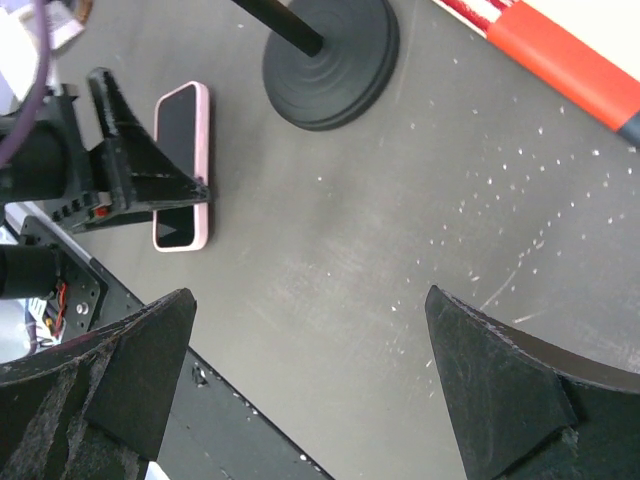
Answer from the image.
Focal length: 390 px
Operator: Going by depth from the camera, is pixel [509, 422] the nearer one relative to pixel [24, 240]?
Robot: yes
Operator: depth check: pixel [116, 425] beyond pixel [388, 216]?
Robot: no
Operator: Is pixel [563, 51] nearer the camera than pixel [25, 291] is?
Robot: yes
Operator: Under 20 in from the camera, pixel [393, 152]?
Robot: yes
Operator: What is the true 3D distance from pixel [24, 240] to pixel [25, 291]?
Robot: ~4.4 in
